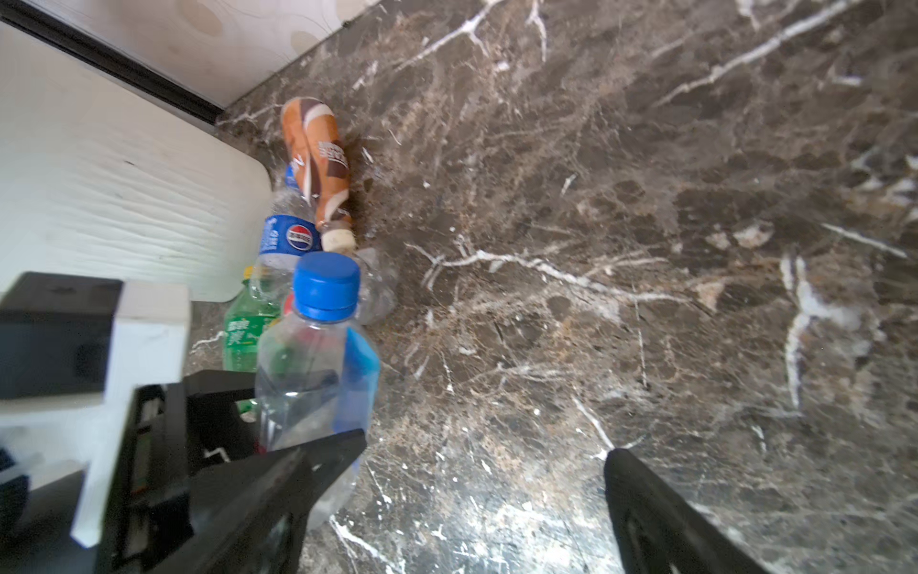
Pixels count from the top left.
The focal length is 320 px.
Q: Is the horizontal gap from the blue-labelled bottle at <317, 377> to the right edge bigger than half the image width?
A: yes
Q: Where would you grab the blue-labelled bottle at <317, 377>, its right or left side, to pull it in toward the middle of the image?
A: right
